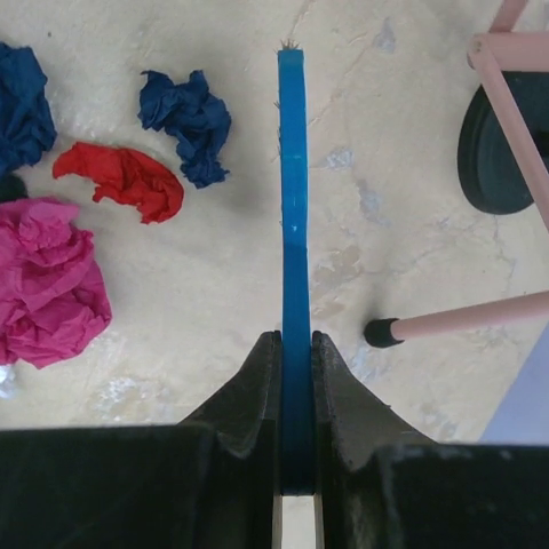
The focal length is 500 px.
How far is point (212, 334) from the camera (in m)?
0.279
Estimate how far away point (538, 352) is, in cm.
50.2
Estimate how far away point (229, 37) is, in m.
0.226
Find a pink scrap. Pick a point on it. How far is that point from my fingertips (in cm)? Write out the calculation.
Where the fingertips would meet: at (295, 369), depth ~ 14.8 cm
Pink scrap: at (41, 308), depth ~ 20.3 cm
Ahead = object depth - fingertip depth = 20.3 - 14.8 = 5.5 cm
Right of the fingertips ~ -10.5 cm
Down from the fingertips ~ -1.5 cm
Straight-line distance = sqrt(ahead**2 + right**2 + down**2) = sqrt(5.5**2 + (-10.5)**2 + (-1.5)**2) = 11.9 cm
